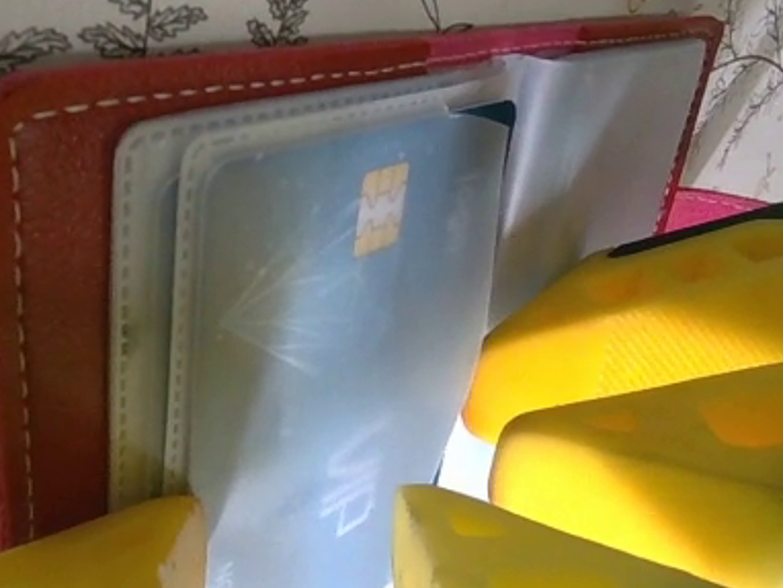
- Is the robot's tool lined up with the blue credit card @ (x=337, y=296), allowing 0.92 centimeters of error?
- No.
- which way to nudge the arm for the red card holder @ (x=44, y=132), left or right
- Left.
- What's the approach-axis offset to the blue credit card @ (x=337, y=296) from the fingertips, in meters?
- 0.016 meters.
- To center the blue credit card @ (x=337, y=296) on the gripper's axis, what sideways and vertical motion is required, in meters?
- 0.005 meters to the right; 0.022 meters up.
